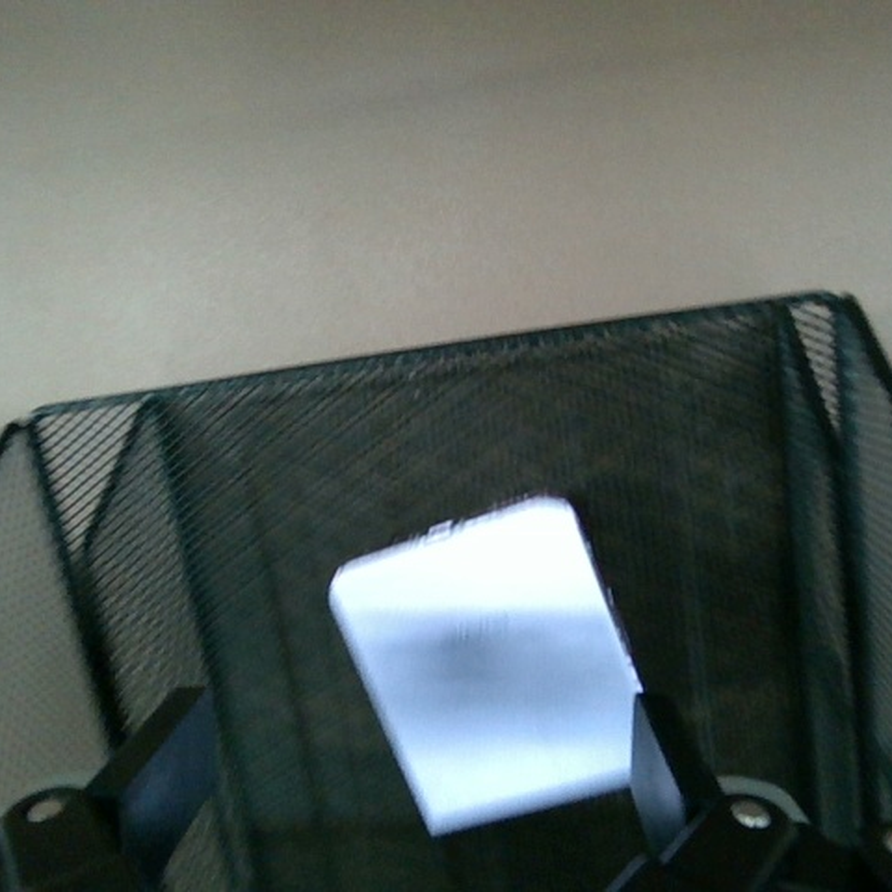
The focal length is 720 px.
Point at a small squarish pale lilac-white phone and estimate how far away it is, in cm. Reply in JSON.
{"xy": [482, 671], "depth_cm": 22.1}
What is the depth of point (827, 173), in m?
0.247
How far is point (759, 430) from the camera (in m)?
0.262
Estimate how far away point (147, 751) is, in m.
0.122
